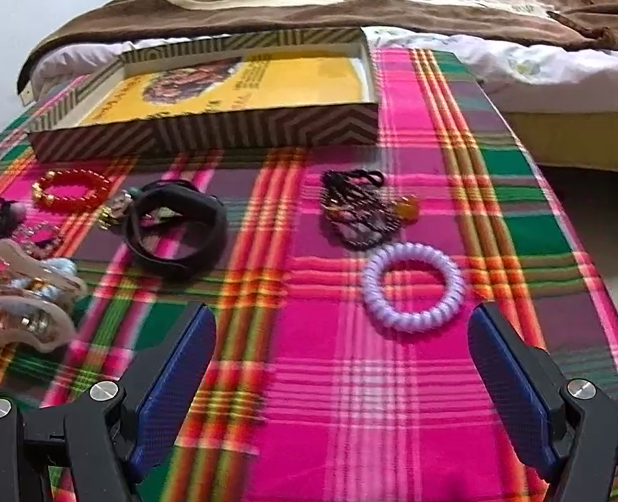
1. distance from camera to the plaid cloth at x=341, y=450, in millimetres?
140
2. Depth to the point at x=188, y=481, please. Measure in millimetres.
132
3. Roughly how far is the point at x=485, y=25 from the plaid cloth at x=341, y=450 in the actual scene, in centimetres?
94.1
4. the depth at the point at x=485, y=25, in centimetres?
75.6
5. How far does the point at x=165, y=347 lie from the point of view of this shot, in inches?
3.7
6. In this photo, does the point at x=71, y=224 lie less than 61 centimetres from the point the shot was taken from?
yes
